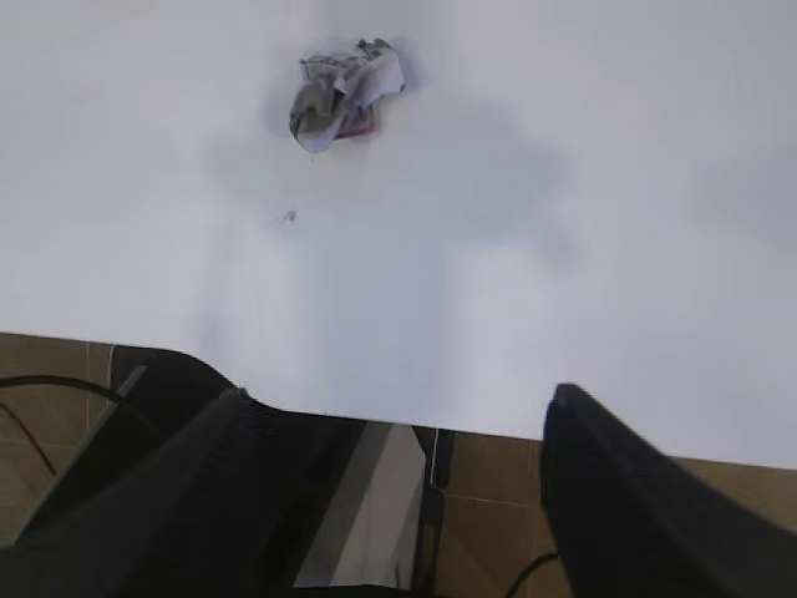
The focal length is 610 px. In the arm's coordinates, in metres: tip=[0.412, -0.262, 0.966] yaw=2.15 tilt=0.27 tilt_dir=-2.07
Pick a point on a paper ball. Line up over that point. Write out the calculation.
Paper ball: at (343, 94)
Where the gripper would land: (435, 259)
Gap right in the image ~ -0.039 m
Gap up in the image ~ 0.075 m
Image right, in the arm's axes = (cos(yaw), sin(yaw)) = (cos(2.15), sin(2.15)) = (-0.547, 0.837)
Image up, in the arm's axes = (-sin(yaw), cos(yaw)) = (-0.837, -0.547)
Move = gap right * image right + gap up * image up = -0.039 * (-0.547, 0.837) + 0.075 * (-0.837, -0.547) = (-0.041, -0.074) m
New position = tip + move = (0.412, -0.262) + (-0.041, -0.074) = (0.371, -0.336) m
Distance to move = sqrt((-0.041)**2 + (-0.074)**2) = 0.085 m
Already lined up (within 0.02 m)? 0.085 >= 0.02, so no
